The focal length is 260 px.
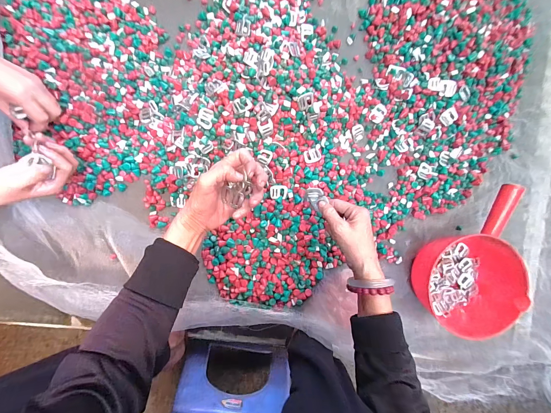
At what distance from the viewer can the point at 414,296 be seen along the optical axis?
52.3 centimetres

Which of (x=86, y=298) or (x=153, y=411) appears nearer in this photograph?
(x=86, y=298)

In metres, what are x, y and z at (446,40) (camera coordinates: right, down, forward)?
(0.317, -0.308, 0.477)

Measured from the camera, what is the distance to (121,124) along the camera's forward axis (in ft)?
1.611

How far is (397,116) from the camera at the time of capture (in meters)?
0.512

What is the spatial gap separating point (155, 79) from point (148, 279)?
0.384 metres

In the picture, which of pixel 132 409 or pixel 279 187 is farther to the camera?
pixel 279 187

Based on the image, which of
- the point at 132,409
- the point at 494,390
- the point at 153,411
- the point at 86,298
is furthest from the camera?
the point at 153,411

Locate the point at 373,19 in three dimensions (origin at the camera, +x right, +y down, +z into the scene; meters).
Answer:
(0.196, -0.373, 0.511)

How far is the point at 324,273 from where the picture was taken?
511 millimetres

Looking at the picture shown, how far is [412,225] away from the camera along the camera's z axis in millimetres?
521

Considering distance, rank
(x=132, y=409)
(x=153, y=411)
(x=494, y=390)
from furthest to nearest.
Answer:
(x=153, y=411)
(x=494, y=390)
(x=132, y=409)

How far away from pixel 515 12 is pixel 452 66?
0.177 meters

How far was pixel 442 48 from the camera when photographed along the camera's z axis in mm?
482

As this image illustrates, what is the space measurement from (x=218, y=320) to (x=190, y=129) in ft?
1.142

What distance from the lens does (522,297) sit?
0.460 m

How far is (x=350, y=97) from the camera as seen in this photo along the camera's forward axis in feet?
1.671

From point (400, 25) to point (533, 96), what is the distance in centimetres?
31.1

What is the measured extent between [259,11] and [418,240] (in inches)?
20.95

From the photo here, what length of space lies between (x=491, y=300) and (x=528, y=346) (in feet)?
0.520

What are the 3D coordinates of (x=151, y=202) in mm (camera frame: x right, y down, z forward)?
(-245, -9, 506)

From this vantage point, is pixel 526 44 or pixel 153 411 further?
pixel 153 411

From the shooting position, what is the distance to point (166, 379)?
69.7 centimetres
